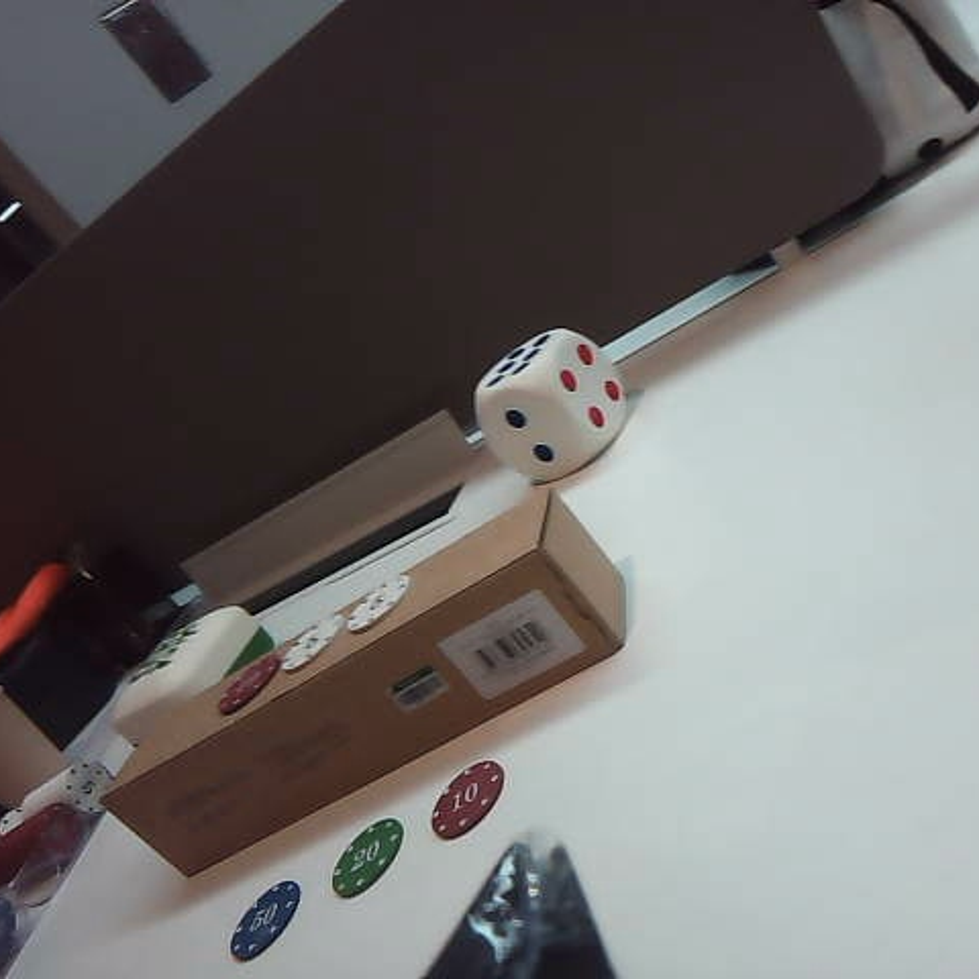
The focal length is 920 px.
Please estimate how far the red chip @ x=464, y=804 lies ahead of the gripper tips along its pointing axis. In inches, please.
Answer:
Estimated 8.4 inches.
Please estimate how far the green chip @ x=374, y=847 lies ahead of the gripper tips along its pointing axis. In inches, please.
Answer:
Estimated 8.4 inches.
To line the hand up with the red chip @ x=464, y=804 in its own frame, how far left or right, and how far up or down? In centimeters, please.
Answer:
The sideways and vertical offset from the gripper's axis to the red chip @ x=464, y=804 is 6.6 centimeters to the left and 25.2 centimeters down.
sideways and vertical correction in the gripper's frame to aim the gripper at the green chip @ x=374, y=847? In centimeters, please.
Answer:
You'd move 11.0 centimeters to the left and 28.2 centimeters down.
